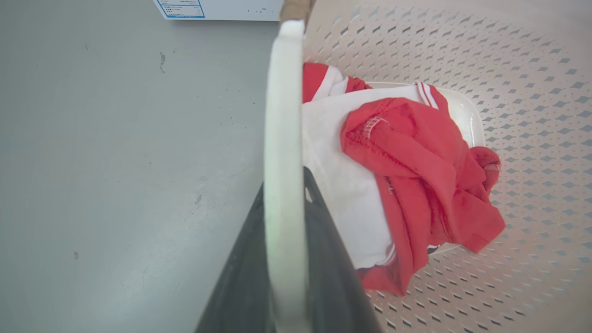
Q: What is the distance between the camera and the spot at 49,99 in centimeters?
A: Roughly 42.1 cm from the viewpoint.
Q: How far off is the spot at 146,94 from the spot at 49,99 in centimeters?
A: It's about 19.5 cm.
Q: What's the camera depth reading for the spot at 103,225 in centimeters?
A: The spot at 103,225 sits about 39.3 cm away.
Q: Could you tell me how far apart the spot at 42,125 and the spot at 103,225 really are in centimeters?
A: roughly 23.8 cm
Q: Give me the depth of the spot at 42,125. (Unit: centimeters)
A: 41.6 cm or so.
